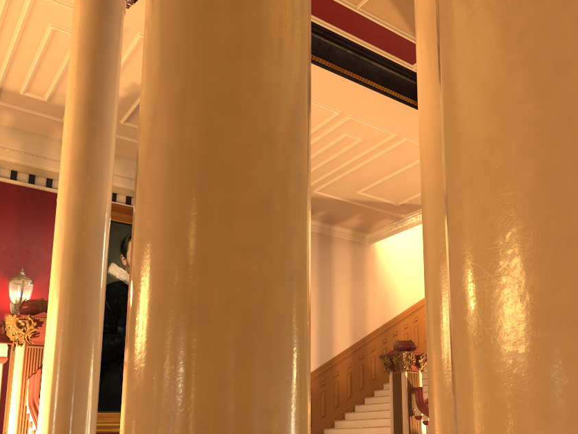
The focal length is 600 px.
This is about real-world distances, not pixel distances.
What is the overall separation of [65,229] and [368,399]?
852 cm

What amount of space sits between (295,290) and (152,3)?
650 millimetres

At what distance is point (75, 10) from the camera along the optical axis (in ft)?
15.9

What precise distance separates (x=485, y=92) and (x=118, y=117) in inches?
332

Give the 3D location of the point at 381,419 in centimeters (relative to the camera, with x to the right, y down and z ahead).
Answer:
(163, 346, 985)

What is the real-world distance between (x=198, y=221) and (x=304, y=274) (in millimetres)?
225

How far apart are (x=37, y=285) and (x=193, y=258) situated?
8.38m

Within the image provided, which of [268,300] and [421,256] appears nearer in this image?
[268,300]

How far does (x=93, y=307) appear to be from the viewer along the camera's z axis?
4087 millimetres

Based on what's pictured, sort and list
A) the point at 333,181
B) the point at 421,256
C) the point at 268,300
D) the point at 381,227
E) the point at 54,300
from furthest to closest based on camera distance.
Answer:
1. the point at 421,256
2. the point at 381,227
3. the point at 333,181
4. the point at 54,300
5. the point at 268,300

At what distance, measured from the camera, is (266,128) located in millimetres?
1165

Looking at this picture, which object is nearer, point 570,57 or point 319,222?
point 570,57

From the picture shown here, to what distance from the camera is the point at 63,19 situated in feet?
22.1

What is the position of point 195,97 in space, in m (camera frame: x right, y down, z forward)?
(-0.17, -0.21, 1.17)

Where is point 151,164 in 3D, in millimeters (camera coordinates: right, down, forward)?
(-252, -91, 1167)

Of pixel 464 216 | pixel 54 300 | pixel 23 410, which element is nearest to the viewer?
pixel 464 216

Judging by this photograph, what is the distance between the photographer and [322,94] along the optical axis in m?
7.86

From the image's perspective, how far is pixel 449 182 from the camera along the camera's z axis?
54cm

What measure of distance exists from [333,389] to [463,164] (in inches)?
438

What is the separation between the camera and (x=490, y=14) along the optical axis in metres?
0.50

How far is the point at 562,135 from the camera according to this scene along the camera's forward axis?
0.42m

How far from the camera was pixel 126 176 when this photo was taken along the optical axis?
951cm

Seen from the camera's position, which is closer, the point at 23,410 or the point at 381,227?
the point at 23,410
